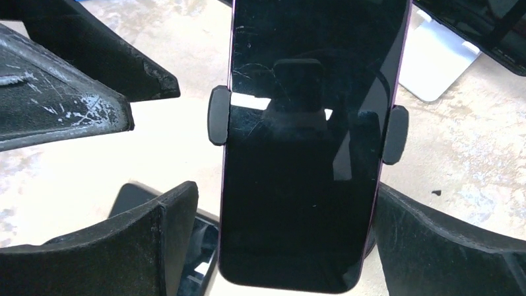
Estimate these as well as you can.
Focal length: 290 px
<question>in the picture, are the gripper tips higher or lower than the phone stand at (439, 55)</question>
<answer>lower</answer>
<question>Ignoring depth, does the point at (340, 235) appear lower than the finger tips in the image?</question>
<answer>yes</answer>
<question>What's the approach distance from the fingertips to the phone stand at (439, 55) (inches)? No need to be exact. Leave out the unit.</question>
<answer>7</answer>
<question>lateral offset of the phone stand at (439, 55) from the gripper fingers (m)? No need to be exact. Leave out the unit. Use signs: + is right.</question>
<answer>0.16</answer>
